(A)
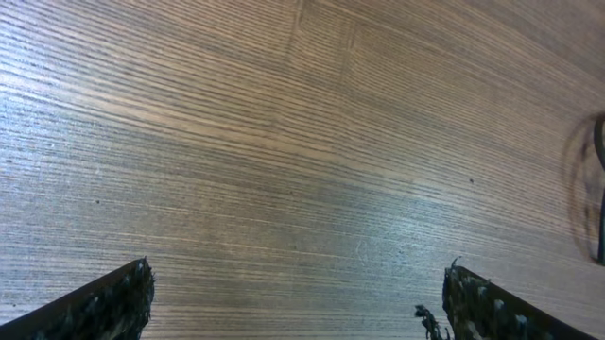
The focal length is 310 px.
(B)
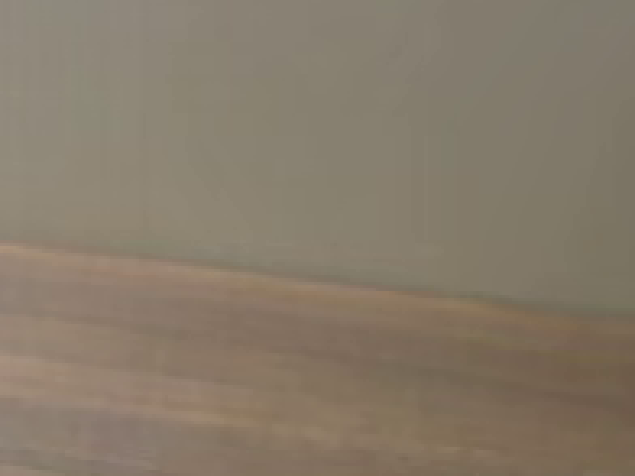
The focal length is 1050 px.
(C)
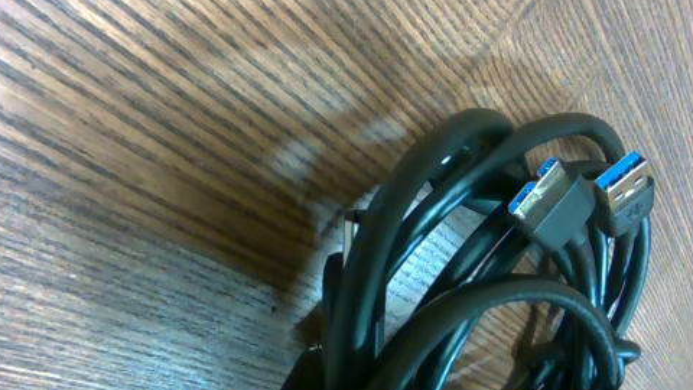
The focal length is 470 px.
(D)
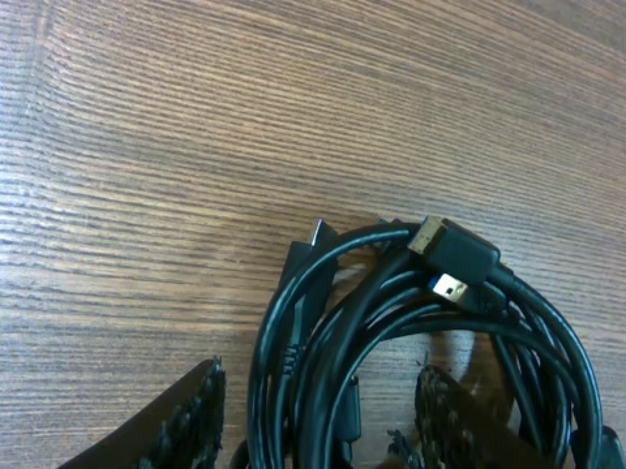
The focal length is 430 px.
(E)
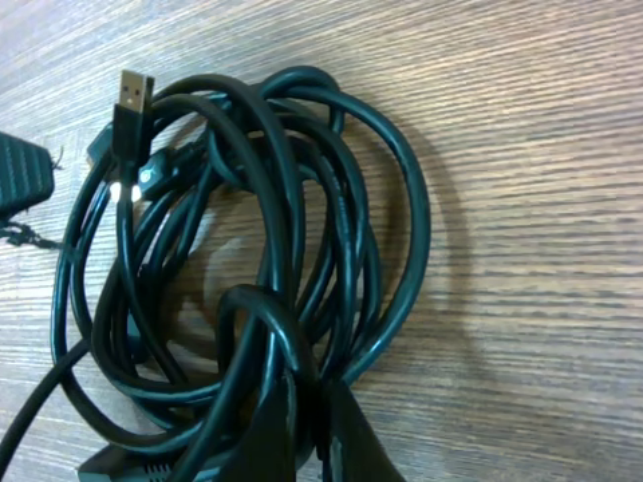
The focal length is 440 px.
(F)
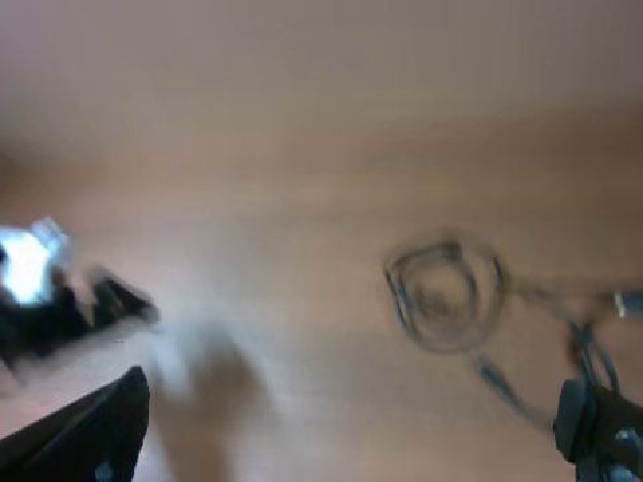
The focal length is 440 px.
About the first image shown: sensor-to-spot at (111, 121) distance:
0.146 m
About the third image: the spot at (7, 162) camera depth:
0.072 m
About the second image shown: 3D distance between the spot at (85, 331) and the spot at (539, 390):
0.239 m
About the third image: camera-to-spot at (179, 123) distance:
0.082 m
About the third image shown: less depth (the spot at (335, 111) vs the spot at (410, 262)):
the spot at (335, 111)
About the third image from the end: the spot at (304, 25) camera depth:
0.153 m
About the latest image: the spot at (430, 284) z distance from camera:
0.526 m
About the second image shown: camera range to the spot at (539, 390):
0.530 m
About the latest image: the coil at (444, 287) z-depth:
0.518 m
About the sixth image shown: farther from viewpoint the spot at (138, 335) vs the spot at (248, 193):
the spot at (248, 193)
